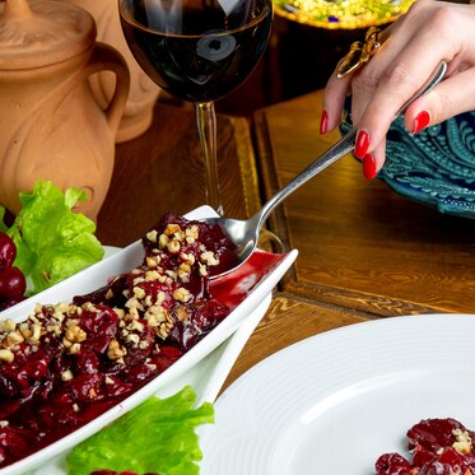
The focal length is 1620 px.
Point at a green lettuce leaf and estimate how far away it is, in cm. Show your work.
Pixel: (149, 446)
Endpoints: (69, 466), (212, 422)
Size in the image = sqrt((212 - 69)^2 + (466 - 422)^2) = 150 px
Actual size ≈ 8.5 cm
Distance from the camera = focal length * actual size / size in the image = 1620 * 8.5 / 150 = 91.8 cm
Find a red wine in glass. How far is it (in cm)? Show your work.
Pixel: (196, 36)
Endpoints: (122, 23), (265, 46)
Size in the image = sqrt((265 - 122)^2 + (46 - 23)^2) = 145 px
Actual size ≈ 9.4 cm
Distance from the camera = focal length * actual size / size in the image = 1620 * 9.4 / 145 = 105.0 cm
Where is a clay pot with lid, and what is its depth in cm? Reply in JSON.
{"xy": [35, 99], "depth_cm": 113.9}
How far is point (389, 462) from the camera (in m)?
0.939
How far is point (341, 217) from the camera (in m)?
1.206
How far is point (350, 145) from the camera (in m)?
1.081
